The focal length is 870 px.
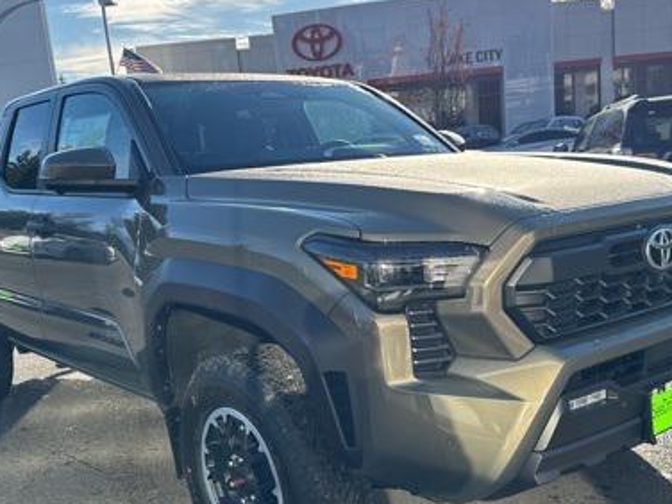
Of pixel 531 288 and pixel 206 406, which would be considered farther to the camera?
pixel 206 406

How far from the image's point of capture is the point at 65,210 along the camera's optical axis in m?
4.28

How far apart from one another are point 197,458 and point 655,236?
190 centimetres

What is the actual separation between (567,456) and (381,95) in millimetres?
2830

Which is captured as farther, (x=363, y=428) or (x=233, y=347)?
(x=233, y=347)

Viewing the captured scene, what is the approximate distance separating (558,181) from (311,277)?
0.98 m

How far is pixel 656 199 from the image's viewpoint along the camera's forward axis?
3.08m

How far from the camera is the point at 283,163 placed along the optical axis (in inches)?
150

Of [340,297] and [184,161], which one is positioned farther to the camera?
[184,161]

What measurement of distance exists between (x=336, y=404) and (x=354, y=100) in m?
2.30

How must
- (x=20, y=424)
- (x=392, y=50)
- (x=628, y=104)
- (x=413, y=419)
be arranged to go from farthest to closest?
(x=392, y=50), (x=628, y=104), (x=20, y=424), (x=413, y=419)

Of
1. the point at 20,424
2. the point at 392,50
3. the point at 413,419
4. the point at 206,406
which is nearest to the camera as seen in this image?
the point at 413,419

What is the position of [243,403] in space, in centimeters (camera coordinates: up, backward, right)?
(-52, -299, -32)

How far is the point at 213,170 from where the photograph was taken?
12.1 ft

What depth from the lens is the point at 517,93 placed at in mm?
33585

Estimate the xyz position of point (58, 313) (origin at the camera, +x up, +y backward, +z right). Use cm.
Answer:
(-32, -450, -143)

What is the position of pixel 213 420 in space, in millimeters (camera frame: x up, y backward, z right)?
(-638, -3262, -462)

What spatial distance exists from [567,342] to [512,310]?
229mm

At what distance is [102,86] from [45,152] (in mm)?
779

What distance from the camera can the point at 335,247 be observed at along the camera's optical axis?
108 inches

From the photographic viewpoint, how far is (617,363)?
2774 millimetres

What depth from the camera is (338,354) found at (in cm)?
268

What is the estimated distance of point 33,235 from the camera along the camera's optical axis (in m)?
4.63
